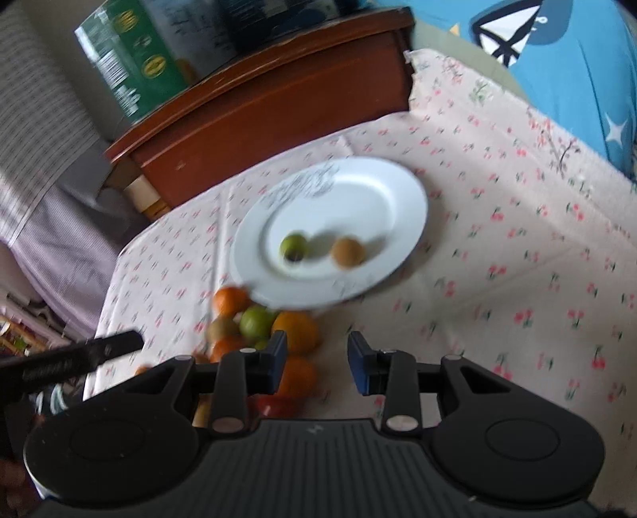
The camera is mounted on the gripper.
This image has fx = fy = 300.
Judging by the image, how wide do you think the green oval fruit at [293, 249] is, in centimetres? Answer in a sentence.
It's about 2.6cm across.
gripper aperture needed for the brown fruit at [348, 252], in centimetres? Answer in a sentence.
I'd put it at 2.7cm.
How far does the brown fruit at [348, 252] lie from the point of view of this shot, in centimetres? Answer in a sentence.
The brown fruit at [348, 252] sits about 23.7cm away.
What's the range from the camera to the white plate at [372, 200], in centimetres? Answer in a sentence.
The depth is 29.5cm.
